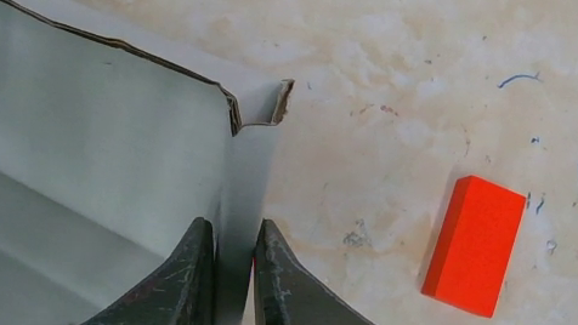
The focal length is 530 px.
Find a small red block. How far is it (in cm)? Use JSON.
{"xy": [464, 279], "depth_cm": 19.9}
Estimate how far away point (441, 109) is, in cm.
22.3
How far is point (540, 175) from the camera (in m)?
0.222
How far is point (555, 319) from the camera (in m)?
0.212
